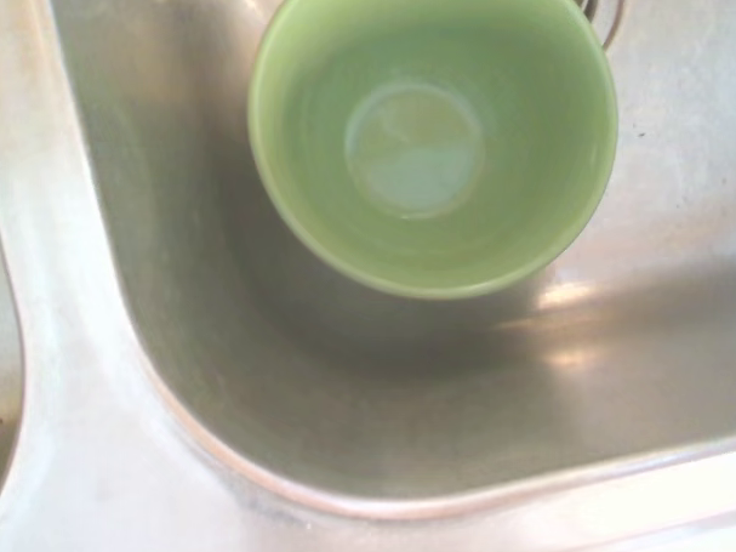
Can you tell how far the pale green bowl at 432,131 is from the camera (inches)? 15.1 inches.
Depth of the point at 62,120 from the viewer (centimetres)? 20.6 centimetres.
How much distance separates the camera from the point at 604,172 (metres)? 0.325 metres.
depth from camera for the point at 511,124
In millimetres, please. 366 millimetres.
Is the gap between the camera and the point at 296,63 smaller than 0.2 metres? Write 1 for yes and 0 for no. 0
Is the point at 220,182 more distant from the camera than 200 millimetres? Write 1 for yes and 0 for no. 1
